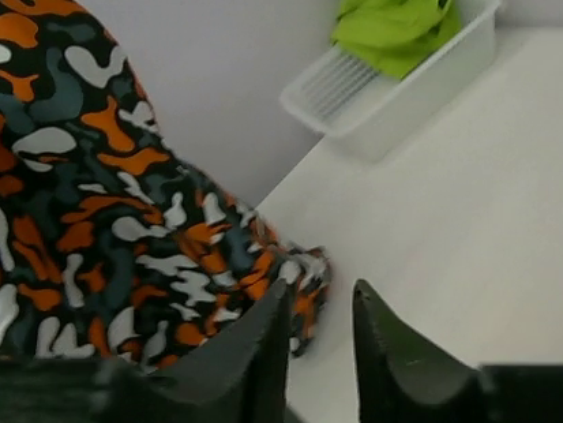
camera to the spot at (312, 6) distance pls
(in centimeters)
Approximately 99.3 centimeters.

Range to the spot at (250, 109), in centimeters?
Somewhere near 98.6 centimeters.

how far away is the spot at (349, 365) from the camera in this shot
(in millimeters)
Around 632 millimeters.

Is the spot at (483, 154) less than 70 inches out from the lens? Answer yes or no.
yes

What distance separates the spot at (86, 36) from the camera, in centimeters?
I'd estimate 41.6 centimeters.

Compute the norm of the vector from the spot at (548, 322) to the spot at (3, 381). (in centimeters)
About 57.9 centimeters apart.

